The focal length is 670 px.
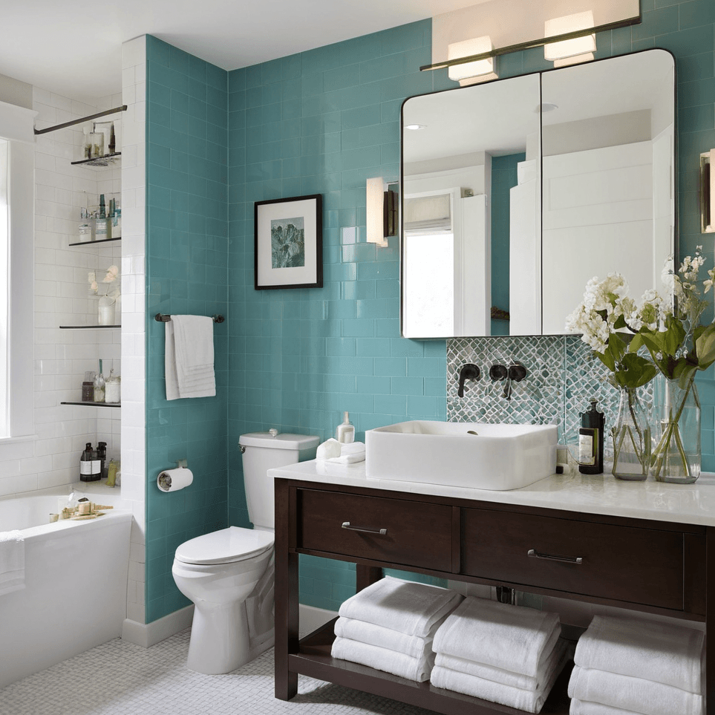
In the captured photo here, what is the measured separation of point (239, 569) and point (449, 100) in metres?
2.07

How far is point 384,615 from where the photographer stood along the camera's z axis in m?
2.34

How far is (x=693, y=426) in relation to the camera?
2.14 meters

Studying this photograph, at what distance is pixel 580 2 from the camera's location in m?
2.51

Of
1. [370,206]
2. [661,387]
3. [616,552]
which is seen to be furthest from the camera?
[370,206]

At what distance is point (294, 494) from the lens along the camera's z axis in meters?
2.41

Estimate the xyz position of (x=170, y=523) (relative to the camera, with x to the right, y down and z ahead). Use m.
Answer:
(-0.87, 0.77, 3.12)

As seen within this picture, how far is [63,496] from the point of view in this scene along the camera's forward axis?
3435 mm

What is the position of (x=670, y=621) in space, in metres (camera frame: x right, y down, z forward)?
(1.05, 0.89, 2.28)

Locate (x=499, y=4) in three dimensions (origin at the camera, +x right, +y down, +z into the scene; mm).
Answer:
(560, -1397, 2663)

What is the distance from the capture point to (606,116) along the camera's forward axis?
96.1 inches

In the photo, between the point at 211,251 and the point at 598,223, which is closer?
the point at 598,223

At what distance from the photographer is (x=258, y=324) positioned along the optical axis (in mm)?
3356

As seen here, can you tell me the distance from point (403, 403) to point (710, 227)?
4.37ft

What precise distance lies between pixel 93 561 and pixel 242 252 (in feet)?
5.26

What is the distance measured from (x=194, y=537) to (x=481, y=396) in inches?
61.3

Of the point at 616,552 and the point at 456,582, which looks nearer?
the point at 616,552

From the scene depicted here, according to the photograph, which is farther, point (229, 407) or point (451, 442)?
point (229, 407)

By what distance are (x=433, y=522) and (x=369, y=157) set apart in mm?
1647

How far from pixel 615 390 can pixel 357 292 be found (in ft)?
3.85

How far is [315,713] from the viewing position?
2406 mm

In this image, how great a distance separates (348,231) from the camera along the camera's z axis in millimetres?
3052

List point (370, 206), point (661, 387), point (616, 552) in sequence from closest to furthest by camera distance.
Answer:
point (616, 552) < point (661, 387) < point (370, 206)
